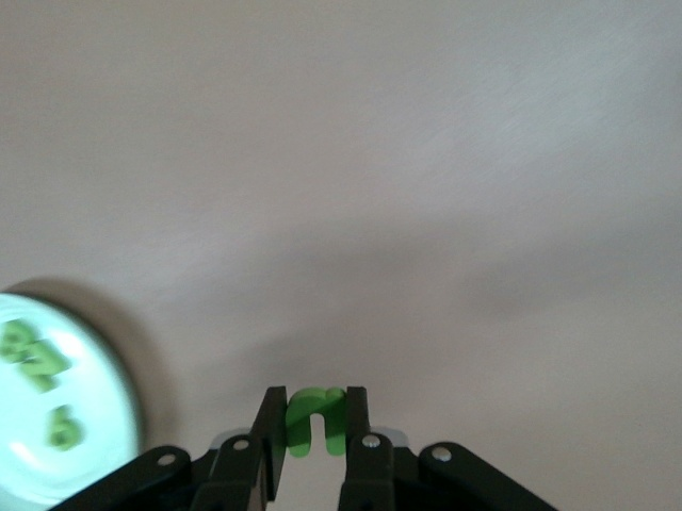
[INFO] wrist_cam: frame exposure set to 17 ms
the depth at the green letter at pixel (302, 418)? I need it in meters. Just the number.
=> 0.15
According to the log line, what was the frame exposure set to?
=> The frame exposure was set to 17 ms.
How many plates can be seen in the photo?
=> There is one plate in view.
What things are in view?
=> Black gripper, green letter-shaped pieces, pale turquoise plate, plain pale surface
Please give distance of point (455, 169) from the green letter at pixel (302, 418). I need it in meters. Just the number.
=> 0.17
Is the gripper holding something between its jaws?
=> Yes, it is.
